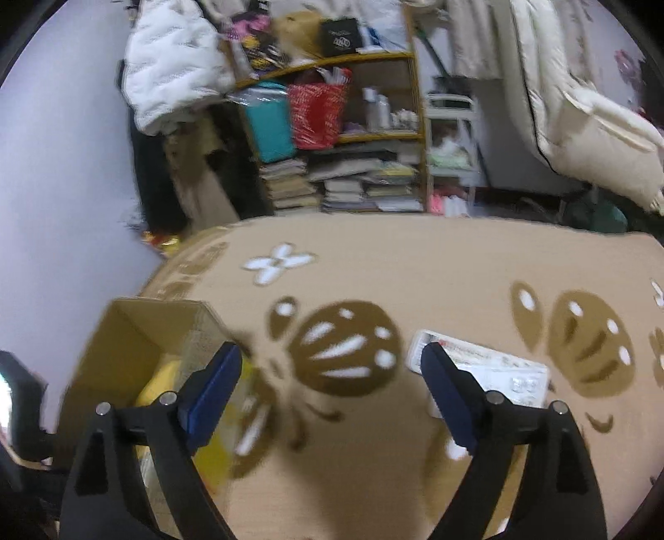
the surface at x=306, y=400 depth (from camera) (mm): 216
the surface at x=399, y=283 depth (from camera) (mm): 299
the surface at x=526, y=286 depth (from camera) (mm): 252
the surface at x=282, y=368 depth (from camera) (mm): 243
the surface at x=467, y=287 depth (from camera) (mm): 274
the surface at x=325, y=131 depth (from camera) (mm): 802
